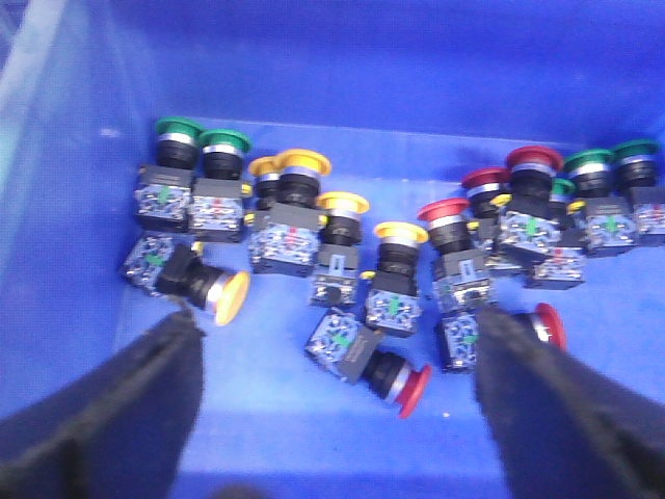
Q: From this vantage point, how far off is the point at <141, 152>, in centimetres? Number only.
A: 35.7
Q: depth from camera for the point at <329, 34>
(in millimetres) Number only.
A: 315
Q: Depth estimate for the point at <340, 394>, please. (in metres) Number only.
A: 0.336
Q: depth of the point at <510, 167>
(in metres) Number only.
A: 0.367
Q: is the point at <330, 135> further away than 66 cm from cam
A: No.
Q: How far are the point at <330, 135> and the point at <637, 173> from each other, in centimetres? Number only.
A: 23.3
